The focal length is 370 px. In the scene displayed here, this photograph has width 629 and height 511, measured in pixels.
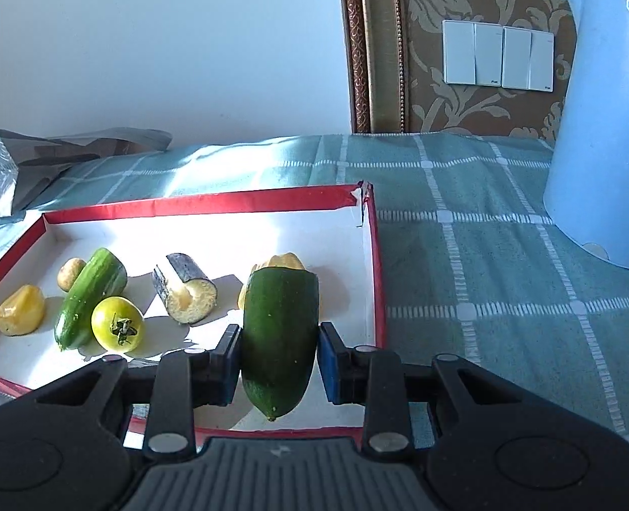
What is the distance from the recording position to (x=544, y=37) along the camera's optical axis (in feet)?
1.26

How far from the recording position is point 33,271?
27.7 centimetres

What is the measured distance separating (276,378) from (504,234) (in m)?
0.24

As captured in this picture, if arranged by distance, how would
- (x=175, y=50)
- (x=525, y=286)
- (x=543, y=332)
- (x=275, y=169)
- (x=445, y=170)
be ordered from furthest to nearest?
(x=175, y=50) → (x=275, y=169) → (x=445, y=170) → (x=525, y=286) → (x=543, y=332)

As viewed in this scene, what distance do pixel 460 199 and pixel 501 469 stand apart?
300mm

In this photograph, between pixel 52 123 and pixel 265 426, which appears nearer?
pixel 265 426

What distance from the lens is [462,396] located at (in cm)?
7.1

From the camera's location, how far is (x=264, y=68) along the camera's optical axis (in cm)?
54.1

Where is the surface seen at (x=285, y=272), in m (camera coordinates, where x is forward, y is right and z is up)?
(0.138, -0.010, -0.006)

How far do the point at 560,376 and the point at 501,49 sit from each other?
1.412 feet

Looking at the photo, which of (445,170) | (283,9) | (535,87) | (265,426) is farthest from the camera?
(283,9)

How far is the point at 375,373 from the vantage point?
0.09 meters

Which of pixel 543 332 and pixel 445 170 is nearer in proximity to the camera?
pixel 543 332

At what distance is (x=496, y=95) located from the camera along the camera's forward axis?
457 mm

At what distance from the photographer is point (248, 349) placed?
123mm

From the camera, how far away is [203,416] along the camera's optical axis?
0.18m

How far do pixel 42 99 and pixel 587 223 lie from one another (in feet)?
2.97

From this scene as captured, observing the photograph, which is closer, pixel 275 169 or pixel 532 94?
pixel 275 169

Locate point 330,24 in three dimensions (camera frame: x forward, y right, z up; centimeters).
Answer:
(49.0, 3.1, 34.5)

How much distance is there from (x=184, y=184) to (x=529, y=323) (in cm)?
34.8

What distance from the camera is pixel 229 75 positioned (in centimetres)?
55.2

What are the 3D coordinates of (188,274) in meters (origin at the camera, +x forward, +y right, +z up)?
(0.216, -0.075, -0.012)

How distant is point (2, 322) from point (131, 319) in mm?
128
